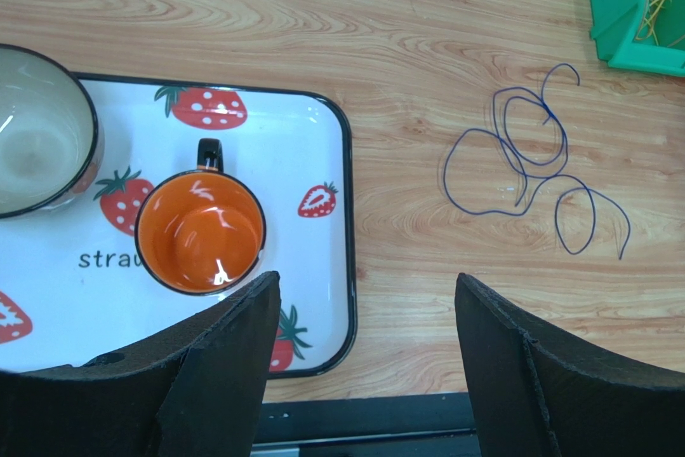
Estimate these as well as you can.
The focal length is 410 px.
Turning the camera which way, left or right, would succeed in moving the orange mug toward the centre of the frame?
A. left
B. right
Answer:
A.
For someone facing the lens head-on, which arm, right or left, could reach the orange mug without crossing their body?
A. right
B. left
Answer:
A.
